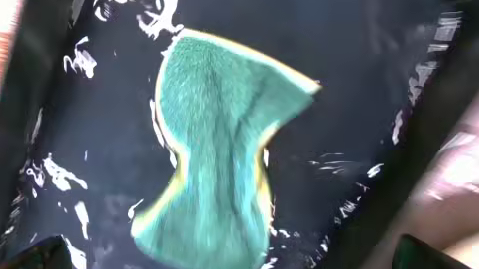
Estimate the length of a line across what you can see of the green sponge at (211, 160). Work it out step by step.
True span ≈ 11.2 cm
Edges: (176, 268), (248, 48)
Span in pixels = √((248 - 176)² + (268 - 48)²) = 231 px
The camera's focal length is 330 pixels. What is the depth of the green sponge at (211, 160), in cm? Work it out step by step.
Depth = focal length × true span / span in pixels = 330 × 11.2 / 231 = 16.0 cm
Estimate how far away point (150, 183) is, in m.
0.180
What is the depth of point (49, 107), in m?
0.164
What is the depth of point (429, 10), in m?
0.161
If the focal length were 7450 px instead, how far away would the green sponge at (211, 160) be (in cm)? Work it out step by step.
Depth = focal length × true span / span in pixels = 7450 × 11.2 / 231 = 361.2 cm
